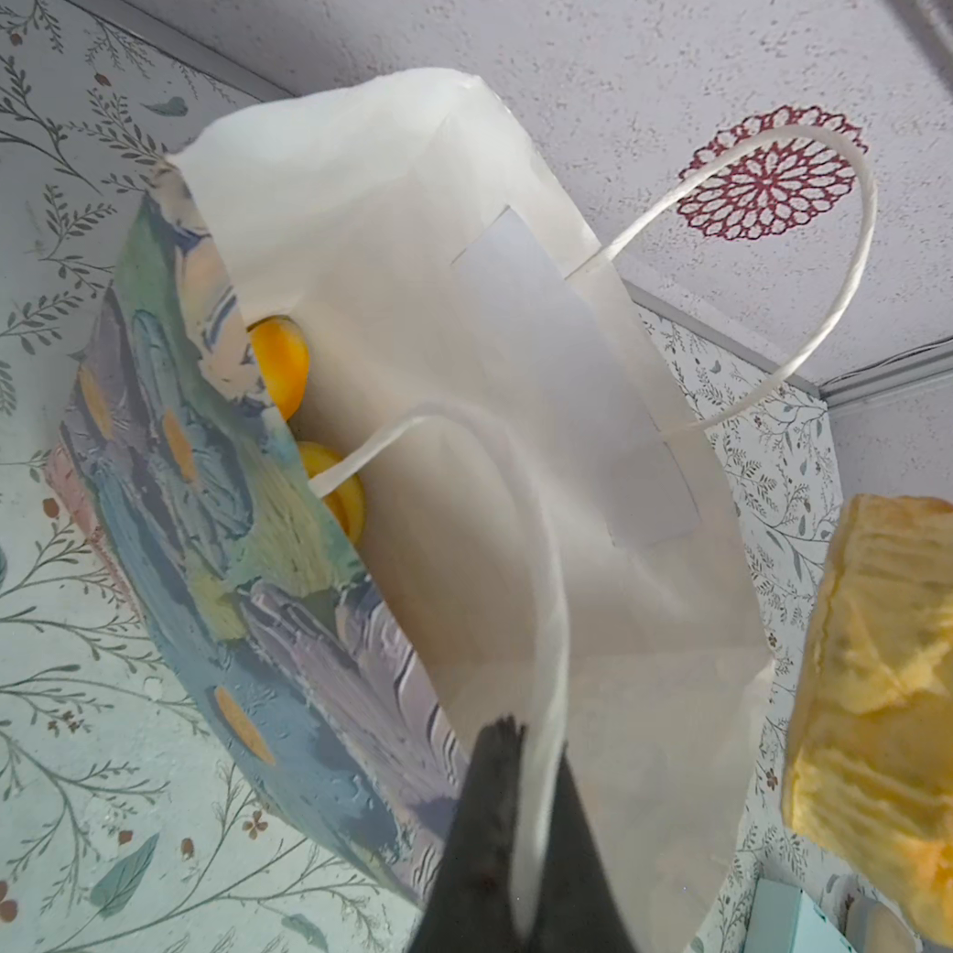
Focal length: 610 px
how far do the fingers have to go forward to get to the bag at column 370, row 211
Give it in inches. The bag at column 370, row 211: 7.4 in.
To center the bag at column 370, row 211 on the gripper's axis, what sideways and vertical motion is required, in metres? The gripper should go 0.055 m left and 0.044 m up.
